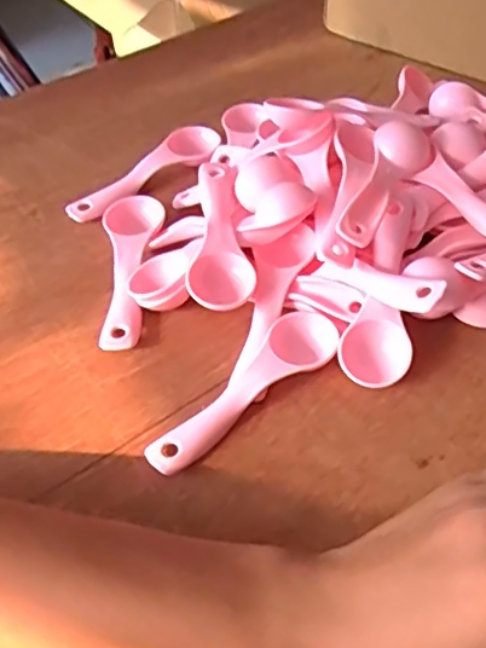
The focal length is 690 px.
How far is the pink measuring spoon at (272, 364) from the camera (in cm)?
34.9
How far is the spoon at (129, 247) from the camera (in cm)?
40.5
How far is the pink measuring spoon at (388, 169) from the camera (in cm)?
39.4
